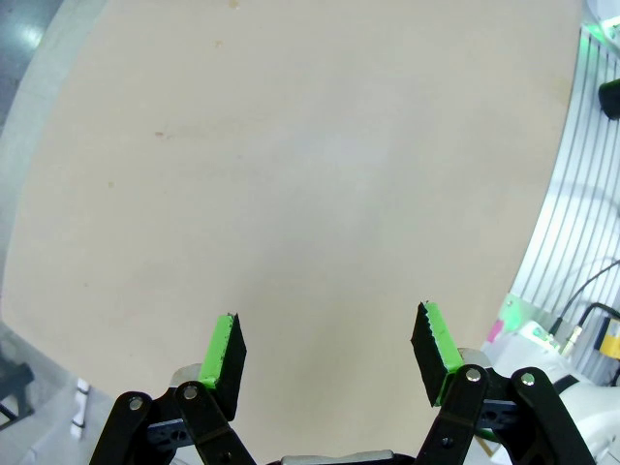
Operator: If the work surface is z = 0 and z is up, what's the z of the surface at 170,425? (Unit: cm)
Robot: 27.0 centimeters
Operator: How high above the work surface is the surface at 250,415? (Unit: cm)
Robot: 0.0 centimeters
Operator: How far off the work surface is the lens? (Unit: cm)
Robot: 35.6 centimeters
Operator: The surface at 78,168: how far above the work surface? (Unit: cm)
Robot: 0.0 centimeters
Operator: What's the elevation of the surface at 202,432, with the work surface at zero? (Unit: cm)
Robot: 28.0 centimeters
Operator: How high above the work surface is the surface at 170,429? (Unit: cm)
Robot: 27.0 centimeters
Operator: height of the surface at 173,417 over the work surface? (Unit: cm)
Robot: 26.9 centimeters
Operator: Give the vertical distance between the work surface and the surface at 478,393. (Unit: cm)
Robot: 27.9 centimeters
